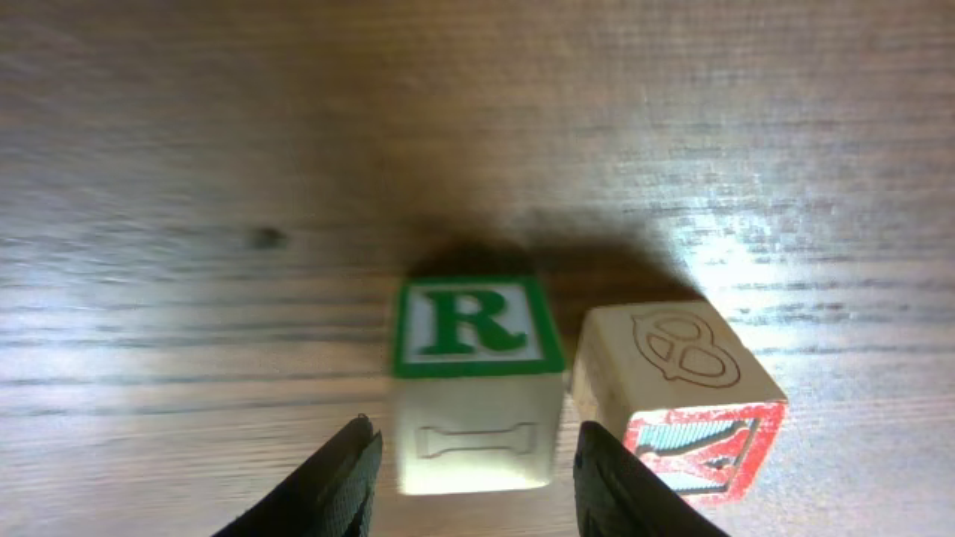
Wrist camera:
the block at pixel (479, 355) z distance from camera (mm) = 79
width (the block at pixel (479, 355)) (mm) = 27
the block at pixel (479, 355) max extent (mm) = 40
